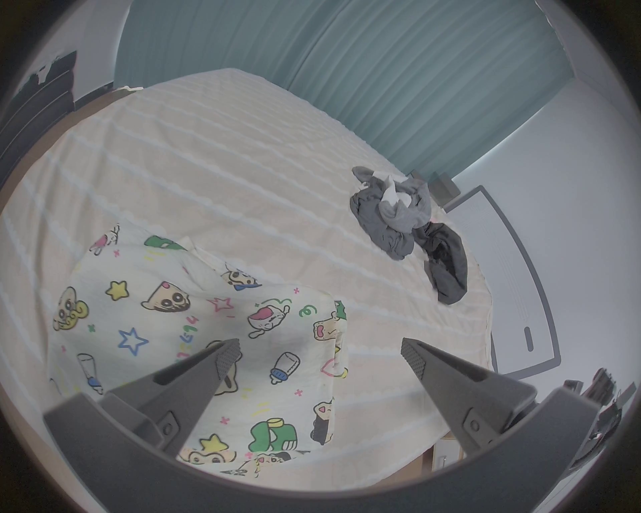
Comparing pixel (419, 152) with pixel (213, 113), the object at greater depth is pixel (419, 152).
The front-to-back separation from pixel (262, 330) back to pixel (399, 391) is 9.2 centimetres.
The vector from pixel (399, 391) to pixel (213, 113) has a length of 77.5 centimetres.
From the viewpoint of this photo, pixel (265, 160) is 34.8 centimetres away.
